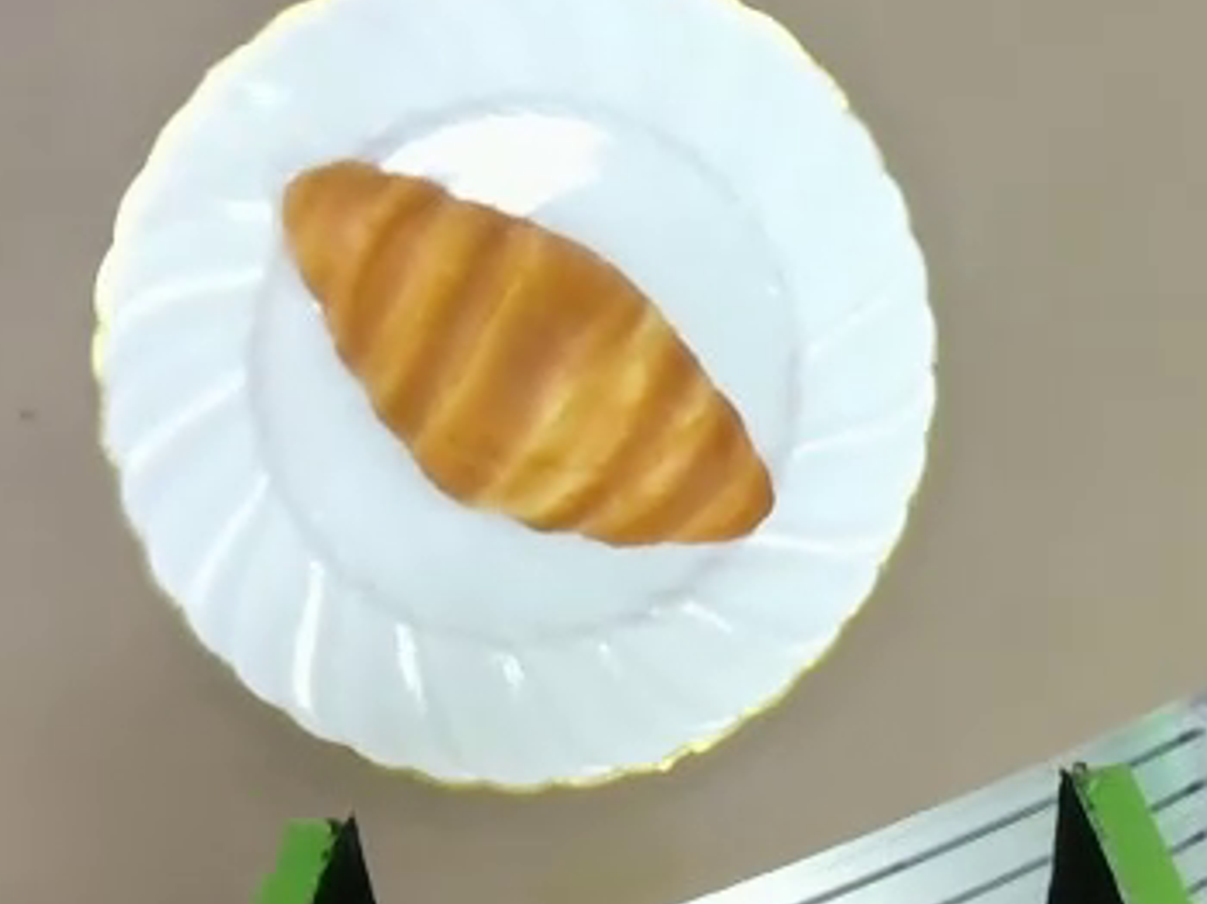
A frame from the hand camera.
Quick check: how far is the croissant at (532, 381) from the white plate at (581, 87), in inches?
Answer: 3.4 inches
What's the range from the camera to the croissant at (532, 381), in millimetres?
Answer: 291 millimetres
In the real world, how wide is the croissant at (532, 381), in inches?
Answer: 2.6 inches
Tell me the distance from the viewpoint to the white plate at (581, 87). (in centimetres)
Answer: 32.1 centimetres
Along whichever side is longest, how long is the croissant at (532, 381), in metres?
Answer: 0.124 metres
